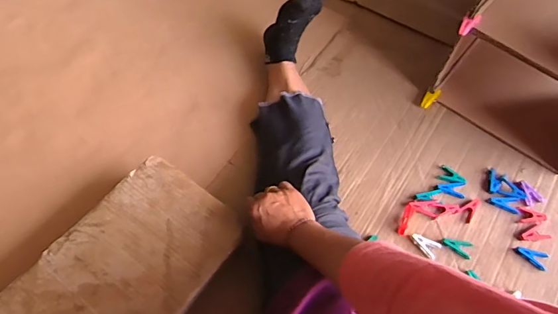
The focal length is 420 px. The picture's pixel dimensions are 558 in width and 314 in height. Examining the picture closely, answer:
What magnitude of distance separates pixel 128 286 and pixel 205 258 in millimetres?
113

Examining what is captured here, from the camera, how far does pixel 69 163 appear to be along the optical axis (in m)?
0.795

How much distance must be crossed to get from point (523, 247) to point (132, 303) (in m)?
0.654

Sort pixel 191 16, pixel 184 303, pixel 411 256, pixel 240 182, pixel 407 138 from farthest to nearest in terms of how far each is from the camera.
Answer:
pixel 191 16 → pixel 407 138 → pixel 240 182 → pixel 184 303 → pixel 411 256

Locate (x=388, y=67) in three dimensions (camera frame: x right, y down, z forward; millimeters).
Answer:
(238, -195, 920)

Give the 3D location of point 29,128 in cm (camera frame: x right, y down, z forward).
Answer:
(-47.8, -5.5, 81.2)

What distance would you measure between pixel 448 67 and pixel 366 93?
0.544ft

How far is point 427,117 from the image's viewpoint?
86.5cm

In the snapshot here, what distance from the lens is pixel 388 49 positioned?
95.5 centimetres

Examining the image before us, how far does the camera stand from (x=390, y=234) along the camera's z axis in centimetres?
75.5

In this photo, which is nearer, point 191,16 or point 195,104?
point 195,104

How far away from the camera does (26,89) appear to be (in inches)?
33.45

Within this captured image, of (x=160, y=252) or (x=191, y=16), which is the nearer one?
(x=160, y=252)

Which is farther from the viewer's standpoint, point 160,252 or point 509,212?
point 509,212

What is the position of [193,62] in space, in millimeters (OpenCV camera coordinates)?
(-183, -202, 905)

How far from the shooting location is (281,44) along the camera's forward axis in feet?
2.667

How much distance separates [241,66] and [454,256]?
0.560m

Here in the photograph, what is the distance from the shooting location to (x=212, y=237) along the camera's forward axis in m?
0.650

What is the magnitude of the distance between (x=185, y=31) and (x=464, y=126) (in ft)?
2.072

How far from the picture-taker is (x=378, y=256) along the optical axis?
445 mm

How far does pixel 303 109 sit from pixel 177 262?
348 millimetres

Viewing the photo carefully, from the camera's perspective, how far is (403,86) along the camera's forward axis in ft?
2.956

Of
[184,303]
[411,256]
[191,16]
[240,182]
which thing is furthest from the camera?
[191,16]
